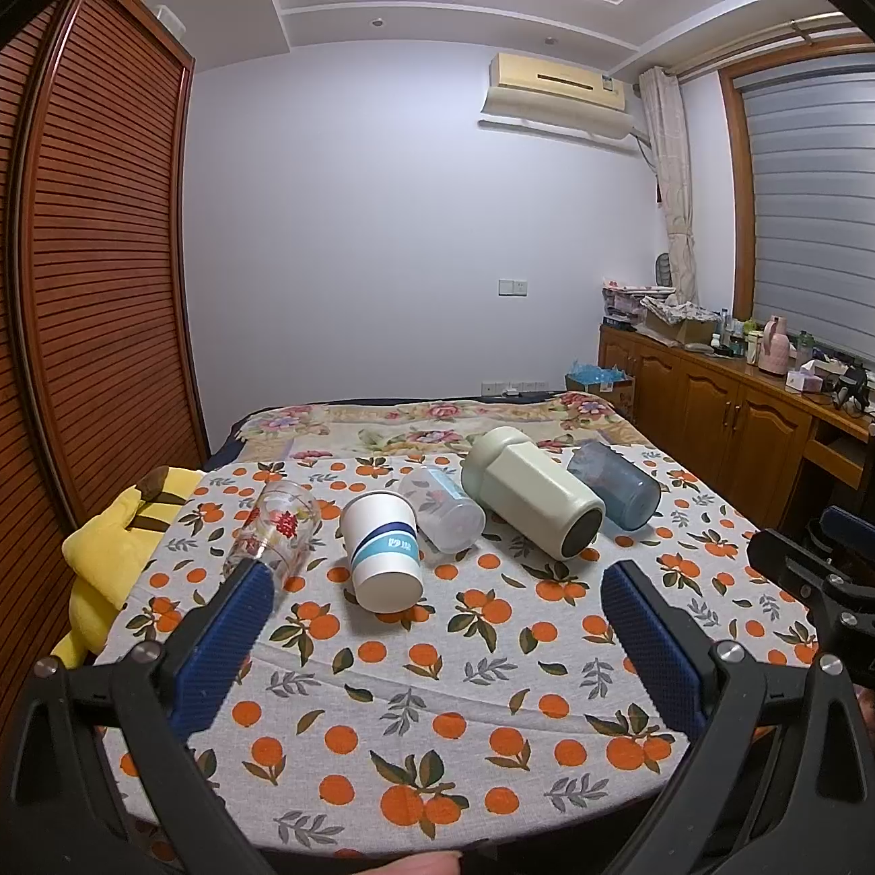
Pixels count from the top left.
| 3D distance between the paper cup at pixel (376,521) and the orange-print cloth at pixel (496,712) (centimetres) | 17 |
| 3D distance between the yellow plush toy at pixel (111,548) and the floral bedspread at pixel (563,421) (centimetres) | 139 |
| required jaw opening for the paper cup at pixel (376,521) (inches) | 2 |
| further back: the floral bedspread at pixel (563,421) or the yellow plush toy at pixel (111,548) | floral bedspread |
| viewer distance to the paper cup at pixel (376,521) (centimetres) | 32 |
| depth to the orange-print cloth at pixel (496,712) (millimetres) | 223 |
